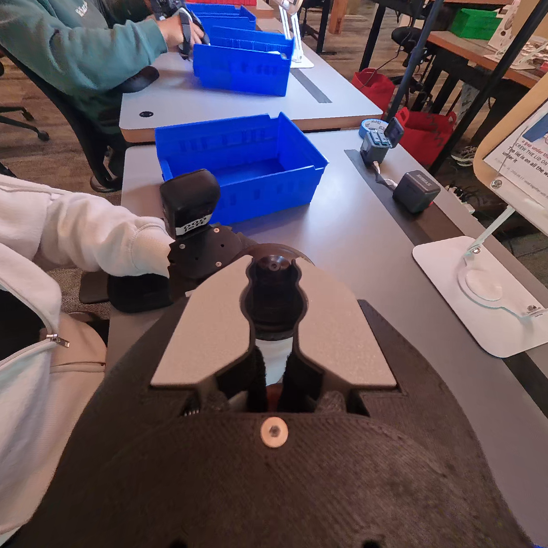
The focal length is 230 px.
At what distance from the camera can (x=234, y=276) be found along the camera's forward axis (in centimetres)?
10.7

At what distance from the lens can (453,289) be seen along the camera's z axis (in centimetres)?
41.4

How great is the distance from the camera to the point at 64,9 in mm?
579

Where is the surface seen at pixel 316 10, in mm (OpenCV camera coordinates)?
(778, -4865, 4248)

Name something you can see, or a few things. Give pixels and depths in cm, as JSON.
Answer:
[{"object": "white sleeve", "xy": [89, 231], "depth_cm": 31.9}]

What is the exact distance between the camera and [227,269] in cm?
11.2

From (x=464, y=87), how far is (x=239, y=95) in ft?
7.902

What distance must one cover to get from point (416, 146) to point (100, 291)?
2.210 meters

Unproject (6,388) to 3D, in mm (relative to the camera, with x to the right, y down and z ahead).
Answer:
(-240, 102, 206)

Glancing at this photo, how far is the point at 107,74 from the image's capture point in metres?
0.622

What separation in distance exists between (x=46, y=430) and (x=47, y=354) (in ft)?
0.279

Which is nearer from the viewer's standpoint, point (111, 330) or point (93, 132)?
point (111, 330)

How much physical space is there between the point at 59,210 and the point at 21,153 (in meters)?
2.190

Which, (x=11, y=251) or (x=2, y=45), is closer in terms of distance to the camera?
(x=11, y=251)

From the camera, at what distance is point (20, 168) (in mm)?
1583

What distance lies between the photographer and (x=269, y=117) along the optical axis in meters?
0.520

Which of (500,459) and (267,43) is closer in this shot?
(500,459)

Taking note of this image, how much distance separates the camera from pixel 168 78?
0.748 meters
